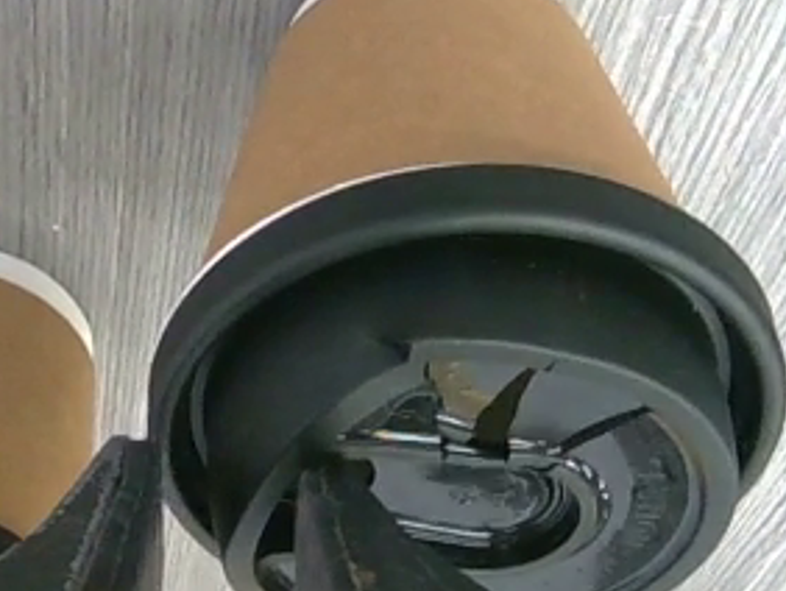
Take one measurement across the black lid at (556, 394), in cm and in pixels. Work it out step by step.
Physical size ≈ 8.1 cm
Edges: (151, 378), (781, 404)
Apparent size = √((781 − 151)² + (404 − 378)²) = 631 px
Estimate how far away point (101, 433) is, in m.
0.31
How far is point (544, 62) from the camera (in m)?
0.16
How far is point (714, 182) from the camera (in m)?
0.24
